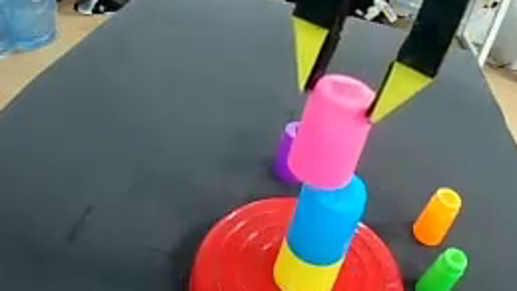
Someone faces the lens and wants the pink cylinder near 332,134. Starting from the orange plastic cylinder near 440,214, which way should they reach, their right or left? right
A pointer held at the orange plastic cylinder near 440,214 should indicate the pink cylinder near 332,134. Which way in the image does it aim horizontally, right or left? left
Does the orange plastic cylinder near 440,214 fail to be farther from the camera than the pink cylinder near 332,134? no
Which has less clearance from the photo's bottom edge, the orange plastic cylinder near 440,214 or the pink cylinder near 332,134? the orange plastic cylinder
